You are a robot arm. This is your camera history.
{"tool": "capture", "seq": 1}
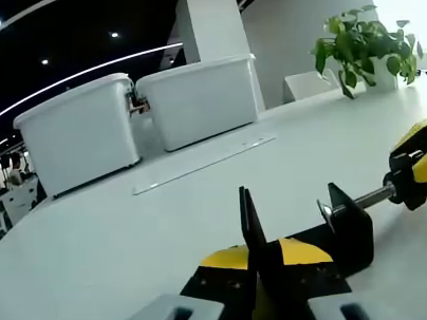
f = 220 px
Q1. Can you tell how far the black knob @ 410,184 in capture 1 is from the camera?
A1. 8.7 cm

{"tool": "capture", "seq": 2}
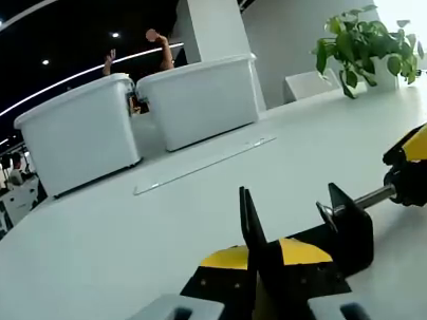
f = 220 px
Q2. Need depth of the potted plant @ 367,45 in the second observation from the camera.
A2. 50.6 cm

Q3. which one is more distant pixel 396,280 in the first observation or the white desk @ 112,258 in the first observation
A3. the white desk @ 112,258 in the first observation

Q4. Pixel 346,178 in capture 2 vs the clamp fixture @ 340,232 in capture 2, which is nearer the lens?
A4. the clamp fixture @ 340,232 in capture 2

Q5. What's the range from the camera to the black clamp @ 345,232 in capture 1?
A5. 9.0 cm

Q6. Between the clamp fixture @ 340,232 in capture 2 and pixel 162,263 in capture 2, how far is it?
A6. 13.4 cm

